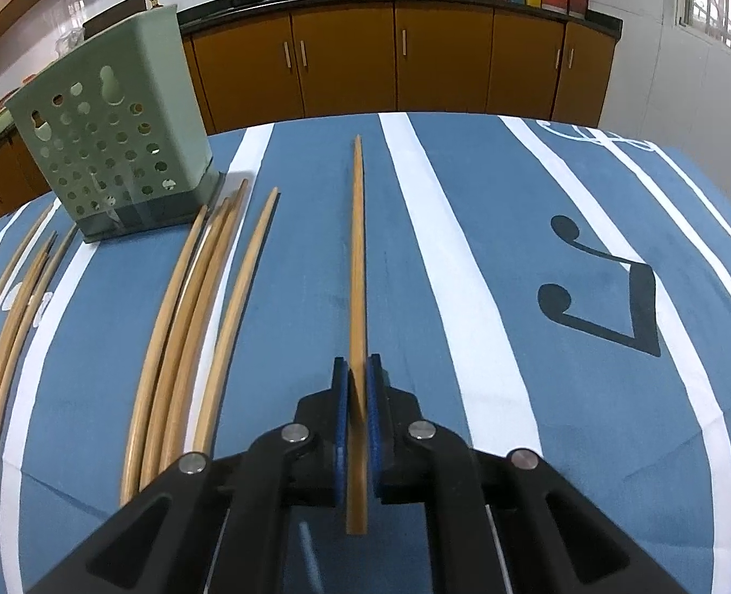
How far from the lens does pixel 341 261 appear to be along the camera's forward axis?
174mm

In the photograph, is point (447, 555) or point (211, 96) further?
point (211, 96)

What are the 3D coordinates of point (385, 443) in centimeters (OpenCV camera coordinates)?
(0.5, 3.4, 7.2)

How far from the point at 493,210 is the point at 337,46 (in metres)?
1.187

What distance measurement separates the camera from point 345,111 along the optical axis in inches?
47.65

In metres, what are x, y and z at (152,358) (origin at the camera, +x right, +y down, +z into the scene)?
(-0.100, 0.030, 0.132)

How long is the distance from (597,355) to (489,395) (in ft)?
0.210

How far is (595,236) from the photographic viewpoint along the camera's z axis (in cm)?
18.3

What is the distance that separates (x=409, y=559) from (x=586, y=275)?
16.9 cm

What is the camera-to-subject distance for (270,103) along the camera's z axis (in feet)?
3.682

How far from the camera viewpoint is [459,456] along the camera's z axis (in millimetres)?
64

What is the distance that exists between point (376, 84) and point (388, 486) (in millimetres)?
1389

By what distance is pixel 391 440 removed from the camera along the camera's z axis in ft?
0.240

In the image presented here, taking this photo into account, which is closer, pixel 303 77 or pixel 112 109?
pixel 112 109

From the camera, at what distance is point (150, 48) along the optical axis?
109mm

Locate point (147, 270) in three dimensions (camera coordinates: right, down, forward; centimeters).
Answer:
(-13.7, -1.6, 17.7)

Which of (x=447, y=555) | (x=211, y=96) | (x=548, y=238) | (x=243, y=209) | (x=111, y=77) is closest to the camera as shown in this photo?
(x=447, y=555)

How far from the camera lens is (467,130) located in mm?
277

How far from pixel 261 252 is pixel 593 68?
72.83 inches

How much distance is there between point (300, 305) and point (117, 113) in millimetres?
159

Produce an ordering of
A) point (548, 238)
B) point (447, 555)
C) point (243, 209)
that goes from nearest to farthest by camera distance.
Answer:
point (447, 555) → point (548, 238) → point (243, 209)

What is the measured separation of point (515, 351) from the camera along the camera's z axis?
137mm
